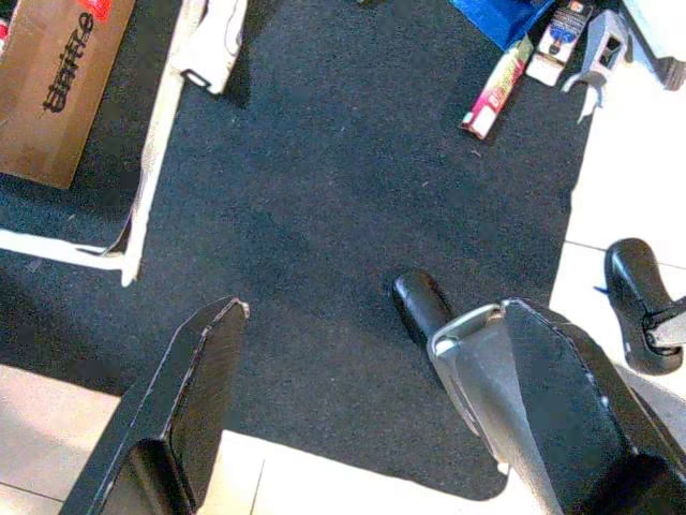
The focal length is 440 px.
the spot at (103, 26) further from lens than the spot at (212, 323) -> Yes.
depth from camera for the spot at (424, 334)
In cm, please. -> 61.4
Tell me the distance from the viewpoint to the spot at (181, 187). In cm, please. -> 66.0
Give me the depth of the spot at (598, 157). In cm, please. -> 64.6
